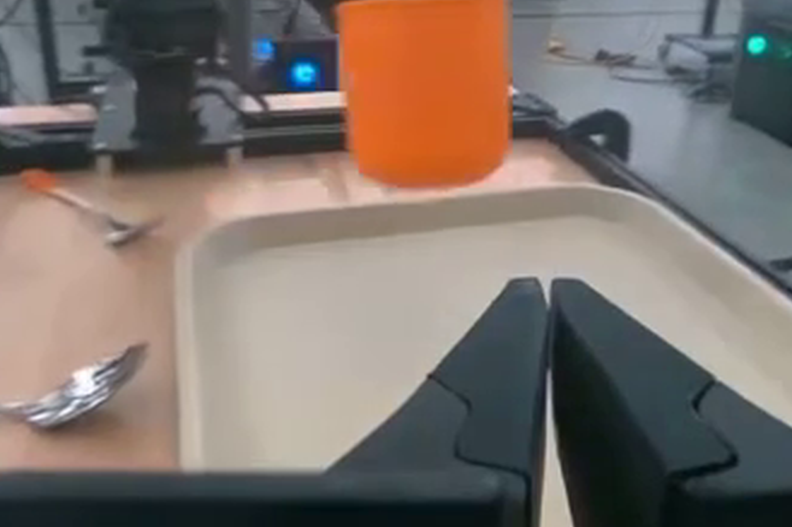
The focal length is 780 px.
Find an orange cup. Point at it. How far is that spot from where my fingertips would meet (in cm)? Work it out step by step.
Where the fingertips would meet: at (547, 323), depth ≈ 10.9 cm
Orange cup: at (422, 42), depth ≈ 35.8 cm
Forward = object depth − fingertip depth = 35.8 − 10.9 = 24.9 cm
Right of the fingertips ≈ -3.4 cm
Down from the fingertips ≈ -8.7 cm
Straight-line distance = √(forward² + right² + down²) = √(24.9² + (-3.4)² + (-8.7)²) = 26.6 cm
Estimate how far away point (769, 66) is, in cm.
363.5
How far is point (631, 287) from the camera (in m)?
0.53
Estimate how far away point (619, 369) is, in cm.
7.7
